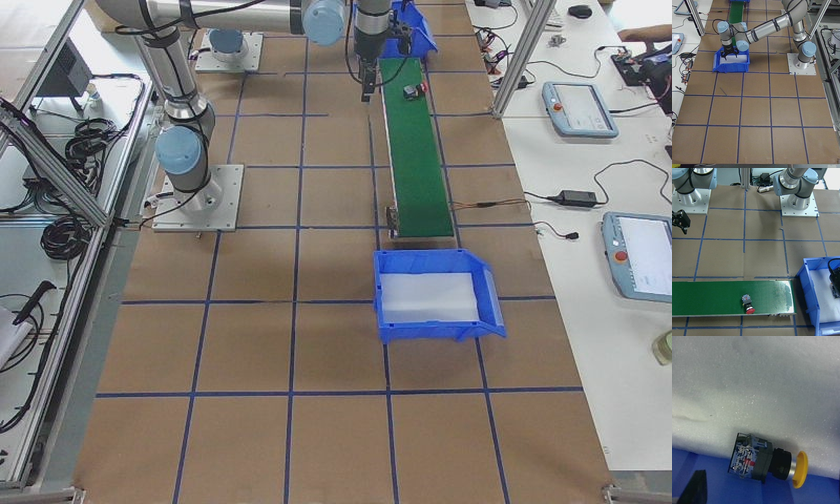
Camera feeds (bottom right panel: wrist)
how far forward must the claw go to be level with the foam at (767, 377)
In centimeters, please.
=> 7.6 cm
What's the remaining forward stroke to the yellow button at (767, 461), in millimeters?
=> 54 mm
